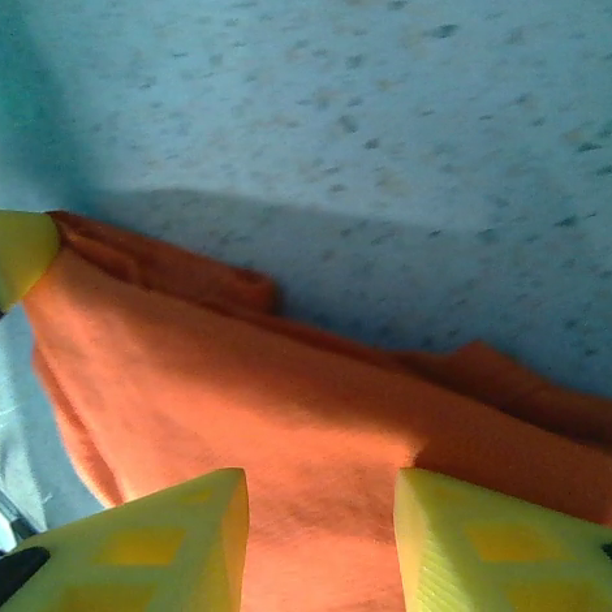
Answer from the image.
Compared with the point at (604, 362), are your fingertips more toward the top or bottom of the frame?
Bottom.
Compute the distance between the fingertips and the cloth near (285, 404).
2.8 cm.
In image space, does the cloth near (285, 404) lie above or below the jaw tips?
Above.
